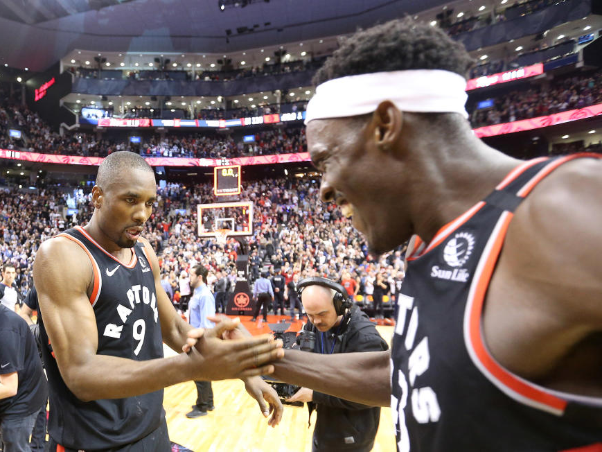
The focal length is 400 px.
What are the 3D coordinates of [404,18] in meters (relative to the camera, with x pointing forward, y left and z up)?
(1.20, -0.32, 0.63)

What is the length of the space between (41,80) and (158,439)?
4163 cm

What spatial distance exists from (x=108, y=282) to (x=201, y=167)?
3078cm

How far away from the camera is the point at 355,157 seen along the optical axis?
1.15 m

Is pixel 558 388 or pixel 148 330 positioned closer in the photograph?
pixel 558 388

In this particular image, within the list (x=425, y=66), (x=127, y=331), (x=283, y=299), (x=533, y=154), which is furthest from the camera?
(x=533, y=154)

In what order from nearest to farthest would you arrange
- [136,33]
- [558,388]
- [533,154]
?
[558,388], [533,154], [136,33]

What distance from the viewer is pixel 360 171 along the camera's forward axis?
1.15 metres

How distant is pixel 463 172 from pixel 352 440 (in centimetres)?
257

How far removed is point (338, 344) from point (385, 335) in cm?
751

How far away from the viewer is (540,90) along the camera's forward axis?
75.6 feet

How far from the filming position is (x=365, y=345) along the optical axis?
2.99 meters

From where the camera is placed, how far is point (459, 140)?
1.10m

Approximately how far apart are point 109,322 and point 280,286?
466 inches

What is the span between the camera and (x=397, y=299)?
1307 mm

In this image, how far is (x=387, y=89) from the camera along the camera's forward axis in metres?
1.10

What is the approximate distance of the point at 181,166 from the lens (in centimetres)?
3055

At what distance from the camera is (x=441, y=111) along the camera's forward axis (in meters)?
1.10

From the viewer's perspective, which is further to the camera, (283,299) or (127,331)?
(283,299)

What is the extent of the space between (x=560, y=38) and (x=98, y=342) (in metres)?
29.8

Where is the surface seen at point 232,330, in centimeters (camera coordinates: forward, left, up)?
(198, 34, -52)

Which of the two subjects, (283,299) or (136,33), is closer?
(283,299)

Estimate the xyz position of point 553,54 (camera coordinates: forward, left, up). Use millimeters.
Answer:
(21850, -14139, 9585)
